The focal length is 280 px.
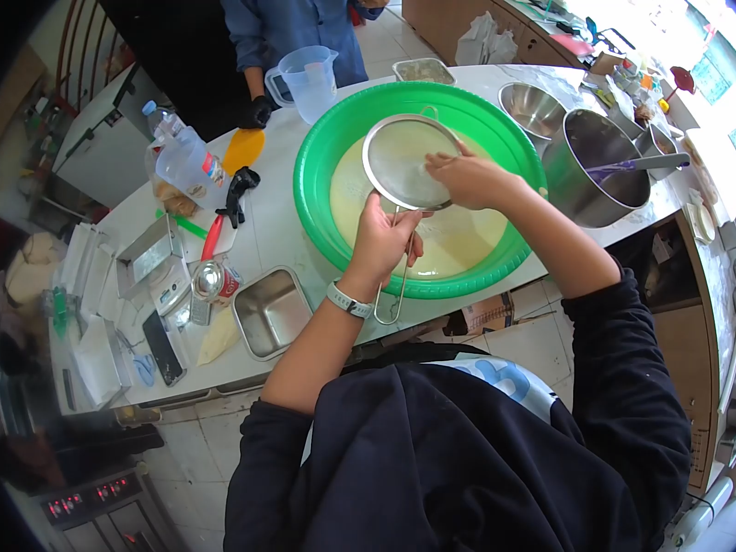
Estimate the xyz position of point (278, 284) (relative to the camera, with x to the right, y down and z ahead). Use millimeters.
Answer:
(-156, 15, 480)

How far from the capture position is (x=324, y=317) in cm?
31.1

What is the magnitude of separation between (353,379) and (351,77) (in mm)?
792

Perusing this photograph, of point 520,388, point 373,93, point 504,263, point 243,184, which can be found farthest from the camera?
point 243,184

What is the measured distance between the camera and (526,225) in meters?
0.271

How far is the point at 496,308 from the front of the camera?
873 mm

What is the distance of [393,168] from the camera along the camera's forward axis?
397 millimetres

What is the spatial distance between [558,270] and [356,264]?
0.232 m

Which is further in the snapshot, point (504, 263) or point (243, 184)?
point (243, 184)

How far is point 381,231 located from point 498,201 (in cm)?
13.6

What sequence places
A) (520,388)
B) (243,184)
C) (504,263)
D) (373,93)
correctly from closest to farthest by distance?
(520,388), (504,263), (373,93), (243,184)

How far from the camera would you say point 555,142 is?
0.363 meters

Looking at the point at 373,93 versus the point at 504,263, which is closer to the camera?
the point at 504,263

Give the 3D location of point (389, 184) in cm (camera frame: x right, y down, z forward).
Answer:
(2.9, -12.7, 38.1)

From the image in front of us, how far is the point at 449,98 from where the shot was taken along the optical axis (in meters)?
0.422

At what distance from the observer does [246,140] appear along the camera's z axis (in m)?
0.583

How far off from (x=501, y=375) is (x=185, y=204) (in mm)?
657

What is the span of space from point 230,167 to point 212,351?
0.401 m

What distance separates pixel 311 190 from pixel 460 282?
256 mm

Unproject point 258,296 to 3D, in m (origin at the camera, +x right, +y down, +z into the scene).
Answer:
(-0.195, 0.036, 0.475)

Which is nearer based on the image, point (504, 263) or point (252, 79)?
point (504, 263)

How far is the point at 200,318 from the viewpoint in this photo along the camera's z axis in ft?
1.651

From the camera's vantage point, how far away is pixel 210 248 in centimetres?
51.8
